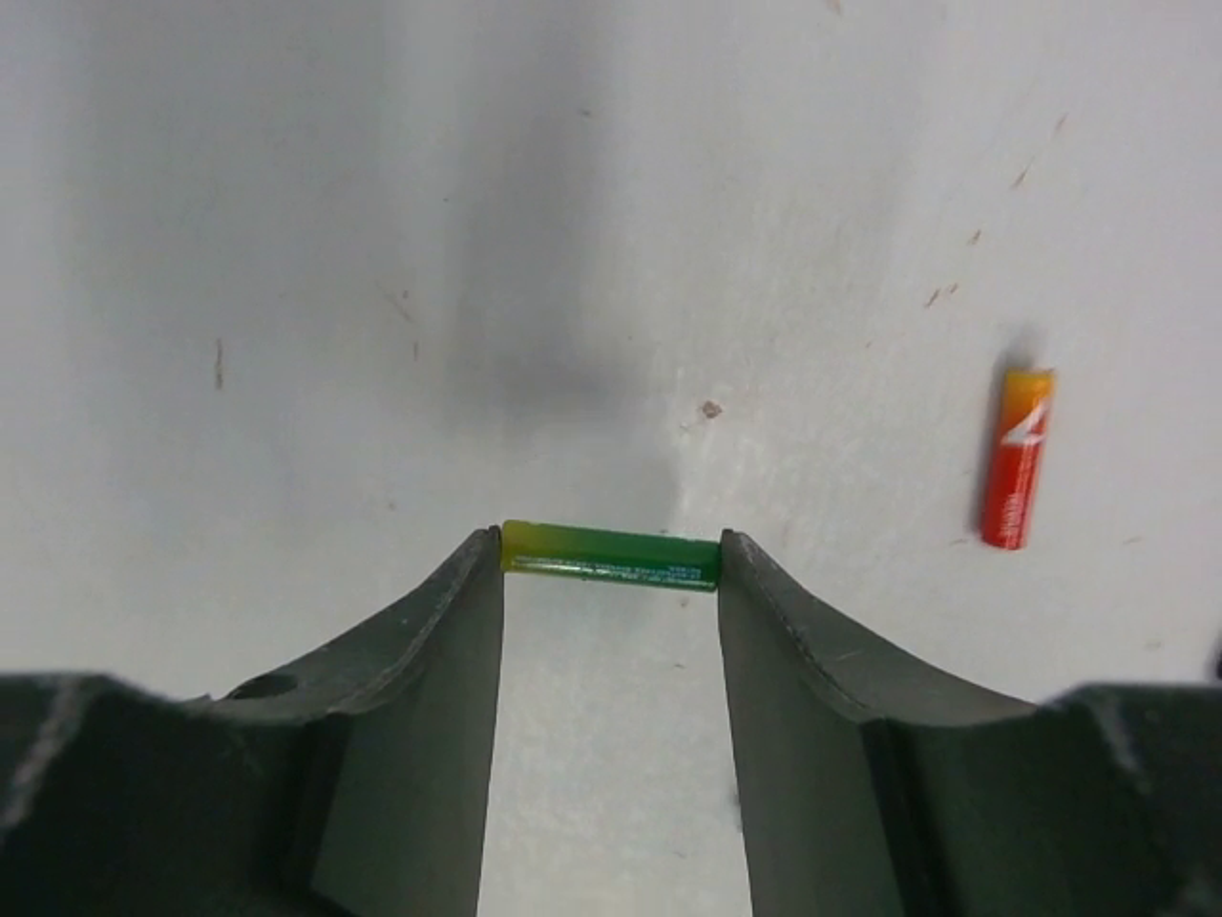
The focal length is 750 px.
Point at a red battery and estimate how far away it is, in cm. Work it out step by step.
Position in the image: (1028, 390)
Edges: (1002, 546), (1031, 371)
Apparent size = √((1031 - 1002)² + (546 - 371)²) = 177 px
Real size ≈ 4.2 cm
Depth = focal length · real size / apparent size = 750 · 4.2 / 177 = 17.8 cm
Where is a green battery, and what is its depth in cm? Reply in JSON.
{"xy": [663, 562], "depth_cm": 13.9}
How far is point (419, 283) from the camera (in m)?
0.153
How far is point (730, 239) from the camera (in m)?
0.159
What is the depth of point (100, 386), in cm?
15.0
